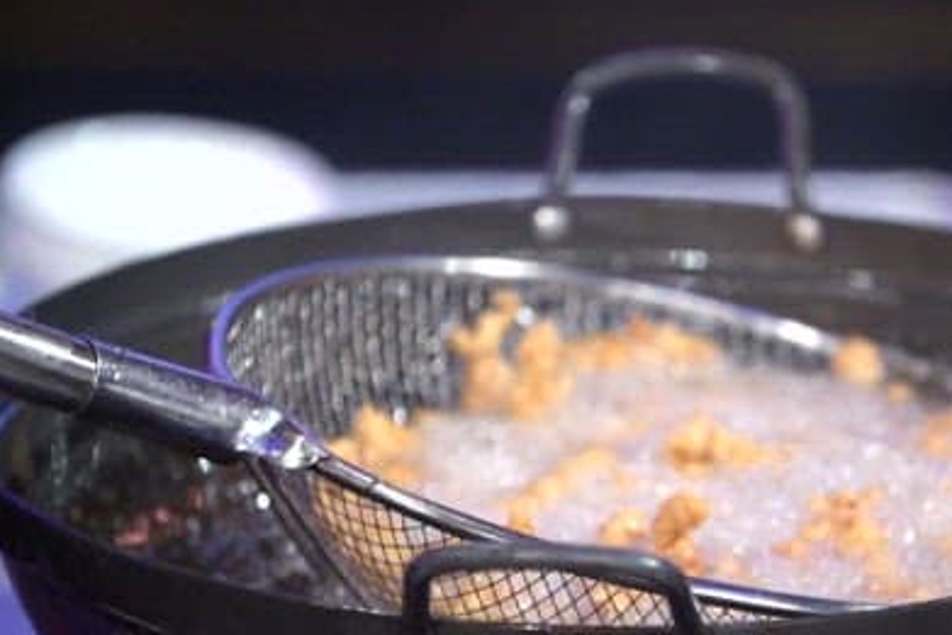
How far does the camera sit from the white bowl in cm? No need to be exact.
159 centimeters.
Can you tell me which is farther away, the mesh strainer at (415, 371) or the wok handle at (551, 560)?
The mesh strainer.
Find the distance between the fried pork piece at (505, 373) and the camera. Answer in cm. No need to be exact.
113 centimeters.
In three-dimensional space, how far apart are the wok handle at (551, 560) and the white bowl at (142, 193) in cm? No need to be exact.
76 centimeters.
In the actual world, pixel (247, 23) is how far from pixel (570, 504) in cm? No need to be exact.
110 centimeters.
